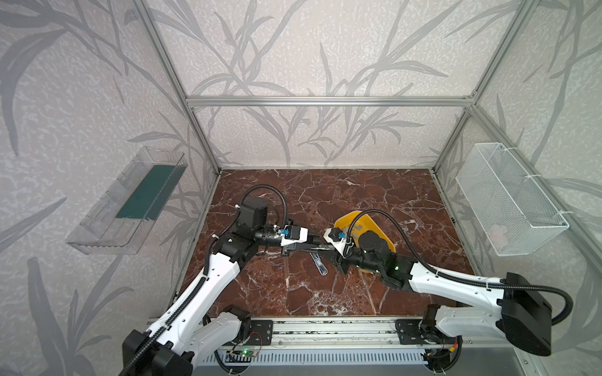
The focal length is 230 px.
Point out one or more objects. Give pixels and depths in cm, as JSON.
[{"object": "pink object in basket", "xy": [499, 234], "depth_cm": 74.5}, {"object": "white wire mesh basket", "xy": [522, 227], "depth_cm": 62.3}, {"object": "small green circuit board", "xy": [246, 352], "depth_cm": 72.3}]
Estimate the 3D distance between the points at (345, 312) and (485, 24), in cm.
109.1
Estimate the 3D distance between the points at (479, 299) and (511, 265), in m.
0.509
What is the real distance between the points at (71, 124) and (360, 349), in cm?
98.8
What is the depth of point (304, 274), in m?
0.883
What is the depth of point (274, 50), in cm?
83.4
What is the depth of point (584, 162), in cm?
59.4
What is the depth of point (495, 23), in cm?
77.6
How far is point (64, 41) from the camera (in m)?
0.521
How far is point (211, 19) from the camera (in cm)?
75.9
